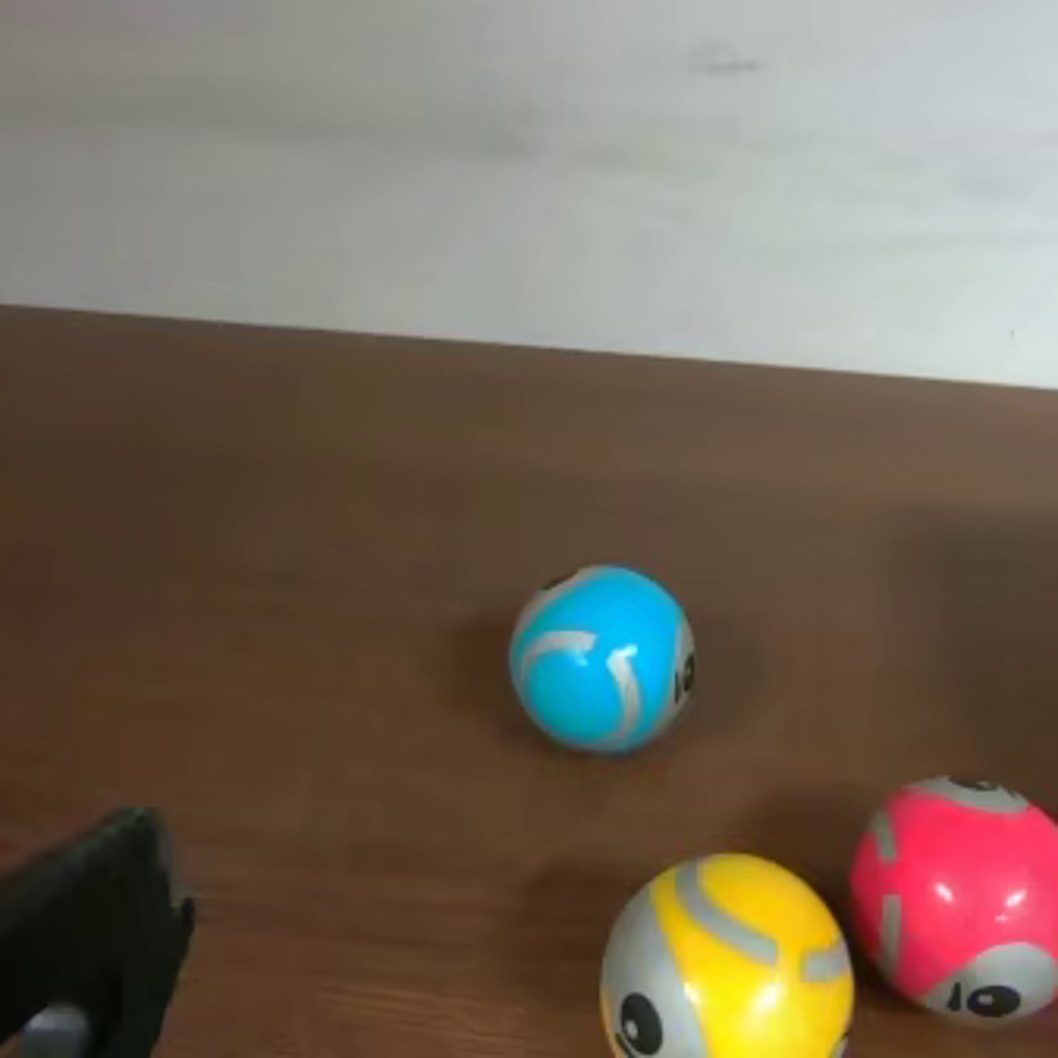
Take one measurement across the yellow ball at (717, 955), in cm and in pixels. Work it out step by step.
Physical span ≈ 5.5 cm
Edges: (607, 955), (846, 955)
Apparent span = 846 − 607 = 239 px
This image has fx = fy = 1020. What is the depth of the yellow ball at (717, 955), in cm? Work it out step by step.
Distance from the camera = focal length × physical span ÷ apparent span = 1020 × 5.5 ÷ 239 = 23.5 cm
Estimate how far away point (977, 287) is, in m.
0.602
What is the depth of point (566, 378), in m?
0.610
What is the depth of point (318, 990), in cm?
26.7
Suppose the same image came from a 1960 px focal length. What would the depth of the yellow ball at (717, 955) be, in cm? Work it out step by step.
Distance from the camera = focal length × physical span ÷ apparent span = 1960 × 5.5 ÷ 239 = 45.1 cm
